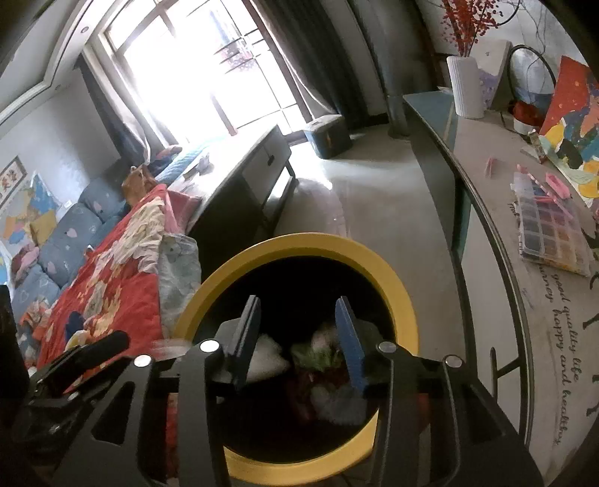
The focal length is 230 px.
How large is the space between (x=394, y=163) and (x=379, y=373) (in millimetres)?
1358

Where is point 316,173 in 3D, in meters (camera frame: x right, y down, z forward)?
(0.126, -0.483, 1.458)

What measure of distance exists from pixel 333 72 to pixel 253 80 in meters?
0.868

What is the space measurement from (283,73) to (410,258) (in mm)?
1852

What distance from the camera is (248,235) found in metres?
0.981

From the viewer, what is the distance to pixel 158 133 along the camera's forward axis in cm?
212.0

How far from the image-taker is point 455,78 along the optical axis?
407mm

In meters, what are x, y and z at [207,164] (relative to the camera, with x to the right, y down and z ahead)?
(-0.490, -0.447, 1.131)

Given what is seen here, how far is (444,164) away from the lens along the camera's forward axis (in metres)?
0.456

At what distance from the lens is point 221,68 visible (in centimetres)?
165.3

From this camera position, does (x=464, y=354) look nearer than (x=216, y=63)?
Yes

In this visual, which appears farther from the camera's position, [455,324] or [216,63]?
[216,63]

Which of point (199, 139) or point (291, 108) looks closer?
point (291, 108)

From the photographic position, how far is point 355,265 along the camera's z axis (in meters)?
0.227

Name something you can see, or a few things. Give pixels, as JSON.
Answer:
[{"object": "desk mat", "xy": [554, 337]}]

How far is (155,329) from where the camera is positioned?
0.642 ft

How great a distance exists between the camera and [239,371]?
0.233 ft

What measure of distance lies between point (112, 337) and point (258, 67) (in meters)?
2.286
